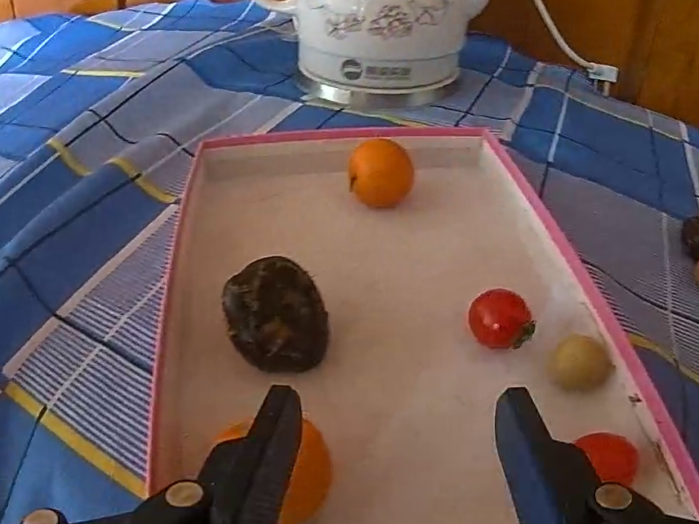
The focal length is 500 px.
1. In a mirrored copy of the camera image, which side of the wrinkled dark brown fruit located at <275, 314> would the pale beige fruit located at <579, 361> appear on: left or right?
left
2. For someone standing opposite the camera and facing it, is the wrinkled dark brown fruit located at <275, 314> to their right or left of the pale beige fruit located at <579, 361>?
right
